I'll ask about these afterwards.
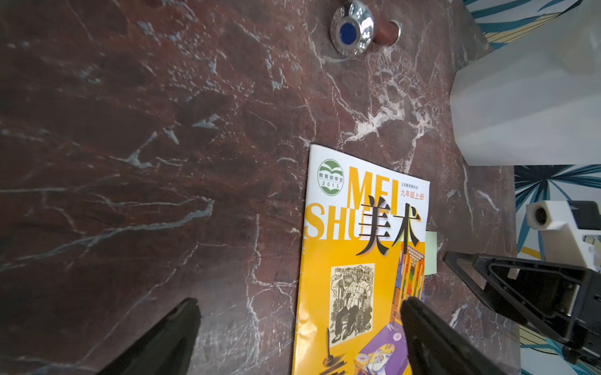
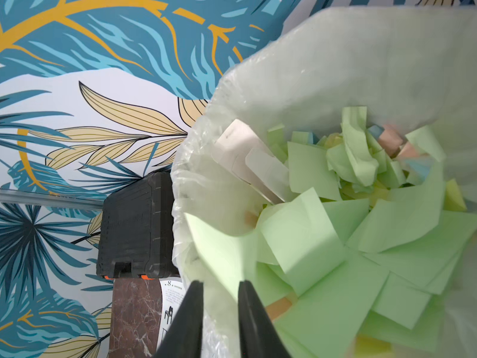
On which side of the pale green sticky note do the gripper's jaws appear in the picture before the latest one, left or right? left
